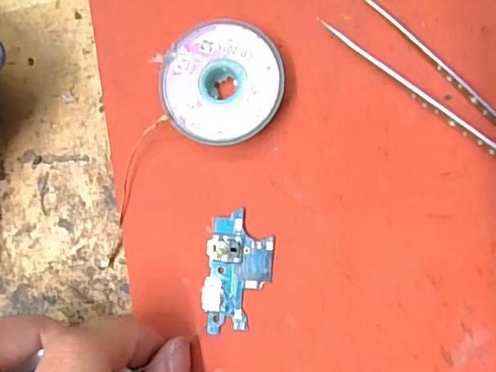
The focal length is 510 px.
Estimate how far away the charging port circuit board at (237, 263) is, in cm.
18.9
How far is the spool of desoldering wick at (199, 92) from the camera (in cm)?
18.9
